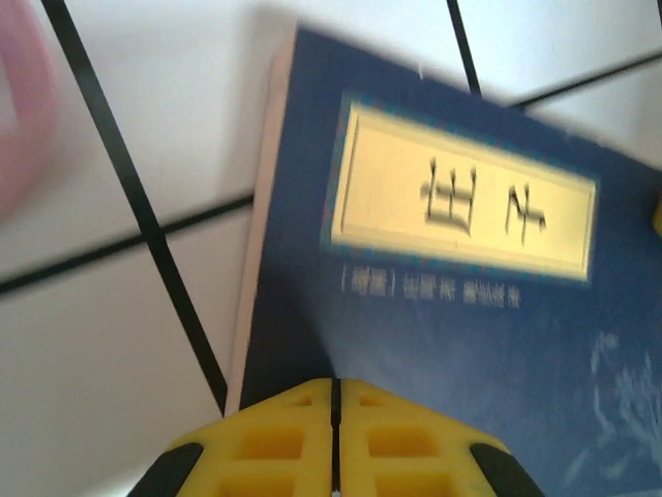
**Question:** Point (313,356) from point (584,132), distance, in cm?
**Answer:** 12.4 centimetres

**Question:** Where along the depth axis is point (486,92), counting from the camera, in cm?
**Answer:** 12.5 centimetres

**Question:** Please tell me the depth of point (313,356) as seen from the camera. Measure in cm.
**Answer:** 9.4 centimetres

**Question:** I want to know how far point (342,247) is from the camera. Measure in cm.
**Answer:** 9.5 centimetres

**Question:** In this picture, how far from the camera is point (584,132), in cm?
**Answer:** 14.3 centimetres

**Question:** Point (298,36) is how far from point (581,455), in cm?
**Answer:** 15.4 centimetres

